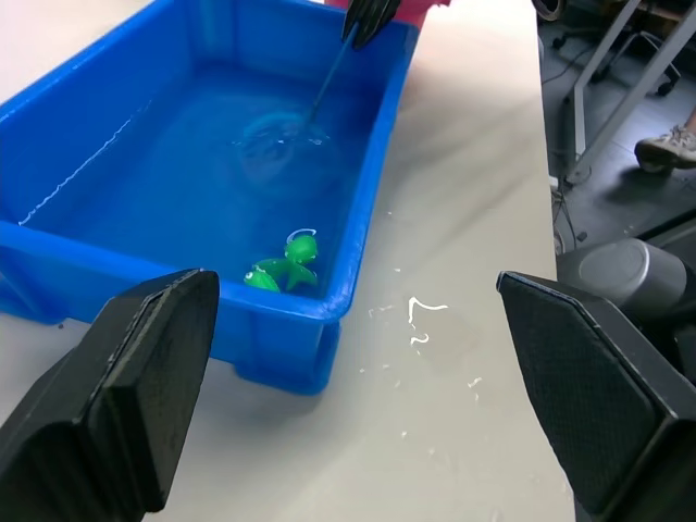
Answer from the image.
Which object lies further away from the lens, point (296, 344) or point (399, 372)?
Answer: point (399, 372)
Is point (197, 272) at a shallower depth than point (541, 263)?
Answer: yes
What's the camera's distance to point (126, 499)? Roughly is fine.
Answer: 6 cm
